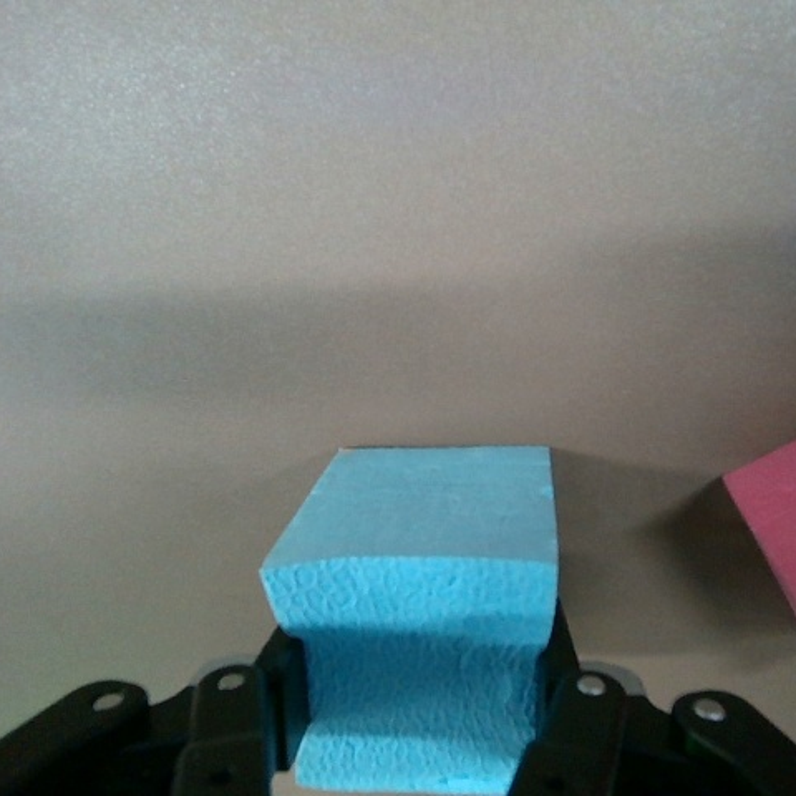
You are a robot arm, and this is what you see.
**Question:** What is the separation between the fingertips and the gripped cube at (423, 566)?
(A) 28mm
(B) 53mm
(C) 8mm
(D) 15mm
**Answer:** B

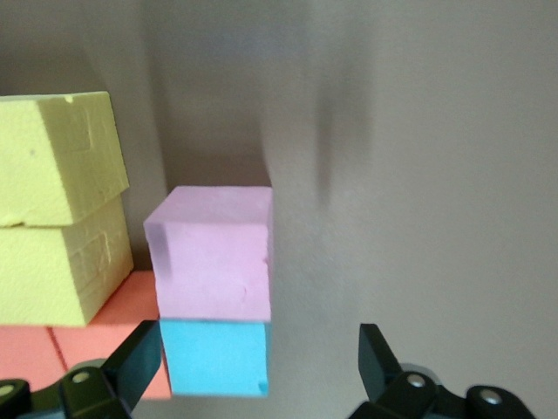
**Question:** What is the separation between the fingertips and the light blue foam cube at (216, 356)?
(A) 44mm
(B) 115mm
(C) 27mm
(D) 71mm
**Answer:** A

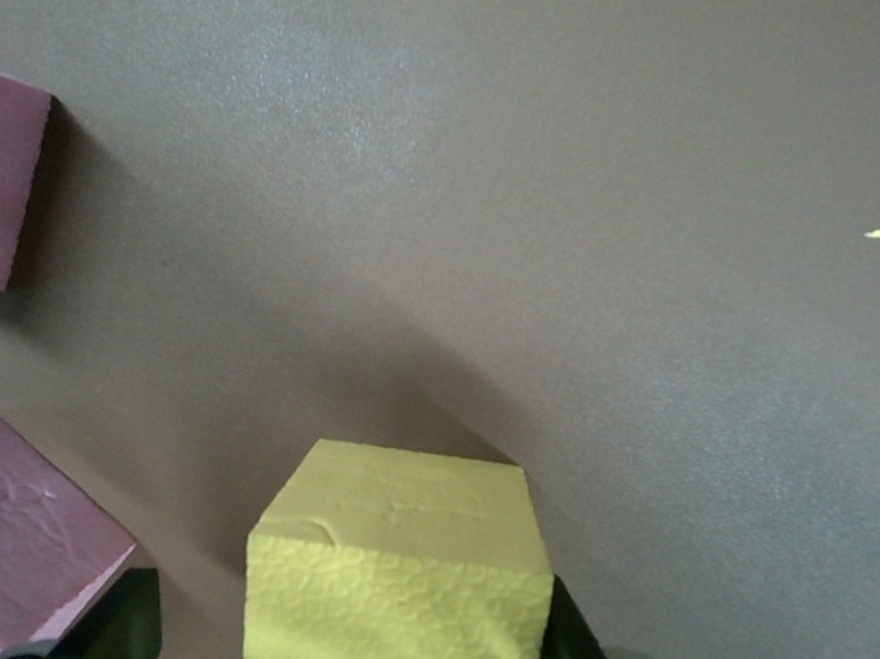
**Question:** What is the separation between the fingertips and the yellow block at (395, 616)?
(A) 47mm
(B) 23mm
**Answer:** A

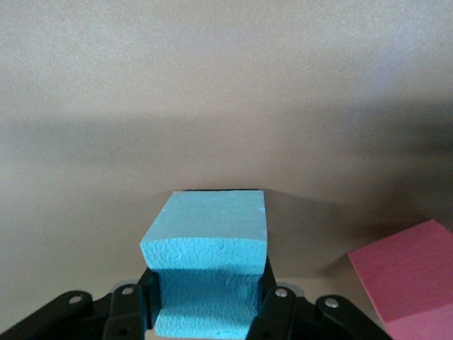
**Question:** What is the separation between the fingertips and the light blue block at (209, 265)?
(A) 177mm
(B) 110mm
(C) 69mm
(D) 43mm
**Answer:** D

